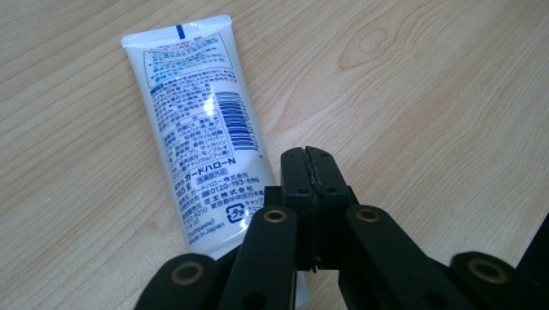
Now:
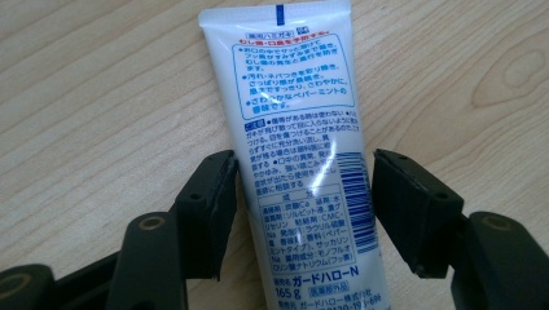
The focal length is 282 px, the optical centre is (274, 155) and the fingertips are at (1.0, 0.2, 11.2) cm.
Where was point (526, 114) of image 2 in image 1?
[384, 68]
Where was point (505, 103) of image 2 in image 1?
[366, 64]
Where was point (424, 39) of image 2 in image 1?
[293, 34]
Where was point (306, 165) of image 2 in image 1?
[192, 102]
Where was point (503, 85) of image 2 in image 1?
[360, 52]
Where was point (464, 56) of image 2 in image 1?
[325, 39]
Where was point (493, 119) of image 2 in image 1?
[360, 75]
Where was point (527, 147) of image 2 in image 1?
[393, 90]
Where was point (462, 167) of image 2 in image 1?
[345, 110]
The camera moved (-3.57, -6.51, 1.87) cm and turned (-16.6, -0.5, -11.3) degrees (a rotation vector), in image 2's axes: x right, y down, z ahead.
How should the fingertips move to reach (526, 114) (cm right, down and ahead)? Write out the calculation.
Match in image 1: (384, 68)
Lens distortion: small
Without the rotation = (384, 68) rotated by (16.6, 0.5, 11.3) degrees = (428, -5)
Parallax in y = -5 - 114 = -119 px
Pixels from centre = -5 - 155 = -160 px
Depth = (focal length * move down - pixels from centre * move ahead) / parallax = (282 * (-6.51) - (-160) * 1.87) / (-119) = (-1835.82 - (-299.2)) / (-119) = -1536.62 / (-119) = 12.9 cm
Right of the camera = (x - centre x) * depth / focal length = (526 - 274) * 12.9 / 282 = 11.5 cm
Down from the camera = (y - centre y) * depth / focal length = (114 - 155) * 12.9 / 282 = -1.9 cm
Offset = (right, down, depth) - fingertips = (11.5, -1.9, 12.9) - (1.0, 0.2, 11.2) = (10.5, -2.1, 1.7) cm
Between the fingers? no
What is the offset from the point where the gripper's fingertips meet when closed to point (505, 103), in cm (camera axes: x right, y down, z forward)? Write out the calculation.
Match in image 1: (366, 64)
Lens distortion: small
Without the rotation = (366, 64) rotated by (16.6, 0.5, 11.3) degrees = (409, -14)
Parallax in y = -14 - 103 = -117 px
Pixels from centre = -14 - 155 = -169 px
Depth = (focal length * move down - pixels from centre * move ahead) / parallax = (282 * (-6.51) - (-169) * 1.87) / (-117) = (-1835.82 - (-316.03)) / (-117) = -1519.79 / (-117) = 13.0 cm
Right of the camera ~ 10.8 cm
Down from the camera ~ -2.4 cm
Offset = (right, down, depth) - fingertips = (10.8, -2.4, 13.0) - (1.0, 0.2, 11.2) = (9.8, -2.6, 1.8) cm
Between the fingers? no
